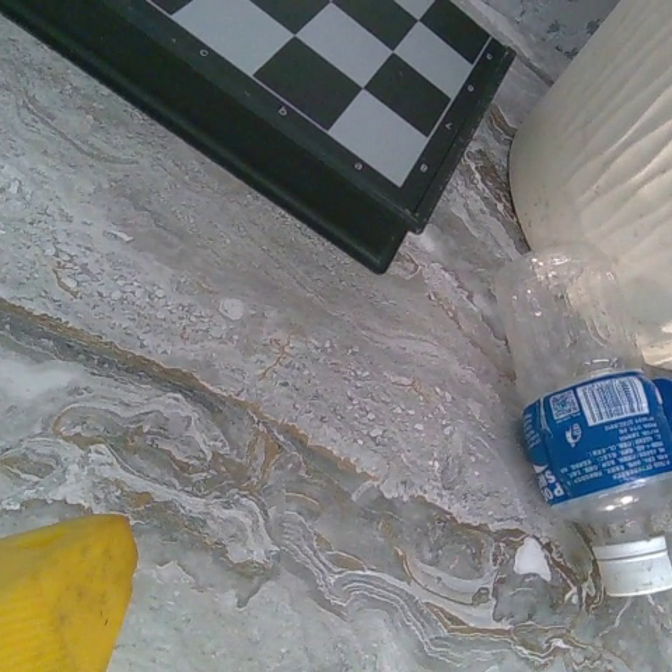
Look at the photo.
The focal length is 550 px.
### If air were blown at the bottle located at x=602, y=454 from the photo's middle outward, which way would the bottle located at x=602, y=454 be pushed, right or left?
Right

### Would the bottle located at x=602, y=454 be left of centre in a horizontally flipped copy of this image?
Yes

